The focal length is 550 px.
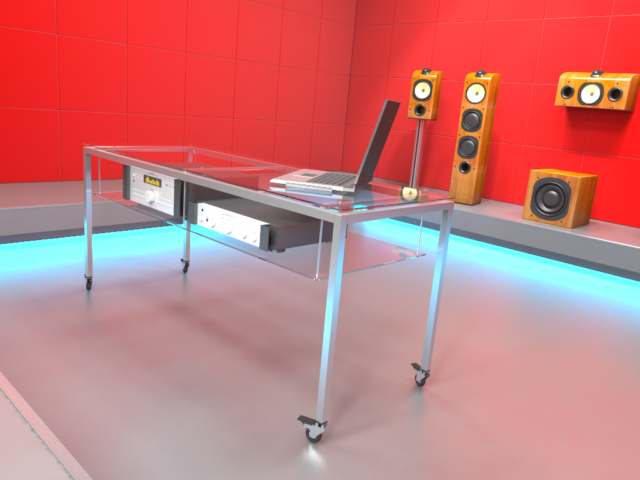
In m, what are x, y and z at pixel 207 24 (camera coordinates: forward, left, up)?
(4.52, 0.92, 1.76)

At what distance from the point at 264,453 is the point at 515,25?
4.24m

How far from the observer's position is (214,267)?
313 centimetres

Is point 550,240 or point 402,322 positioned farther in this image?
point 550,240

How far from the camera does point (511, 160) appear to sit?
4.73 m

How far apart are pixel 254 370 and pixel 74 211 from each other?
6.22ft

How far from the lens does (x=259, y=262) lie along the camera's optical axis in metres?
3.29

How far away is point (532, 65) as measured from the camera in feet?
14.8

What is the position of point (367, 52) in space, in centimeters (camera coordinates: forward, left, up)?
(566, -48, 192)

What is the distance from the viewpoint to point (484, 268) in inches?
142

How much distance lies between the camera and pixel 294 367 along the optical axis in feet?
6.68

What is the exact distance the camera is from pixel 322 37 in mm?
5458

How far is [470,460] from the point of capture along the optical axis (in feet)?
5.17

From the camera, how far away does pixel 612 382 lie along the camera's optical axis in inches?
84.3

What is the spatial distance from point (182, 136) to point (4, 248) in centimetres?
183

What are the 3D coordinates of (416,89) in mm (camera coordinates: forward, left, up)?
(4655, -811, 1262)

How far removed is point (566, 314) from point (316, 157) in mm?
3427

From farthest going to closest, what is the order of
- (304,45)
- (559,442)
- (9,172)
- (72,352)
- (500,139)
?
1. (304,45)
2. (500,139)
3. (9,172)
4. (72,352)
5. (559,442)

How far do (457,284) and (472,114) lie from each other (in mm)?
1717

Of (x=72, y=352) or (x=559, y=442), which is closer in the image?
(x=559, y=442)

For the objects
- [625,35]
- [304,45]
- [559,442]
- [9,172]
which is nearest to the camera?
[559,442]

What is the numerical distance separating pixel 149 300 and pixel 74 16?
93.0 inches

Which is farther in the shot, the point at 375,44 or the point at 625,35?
the point at 375,44
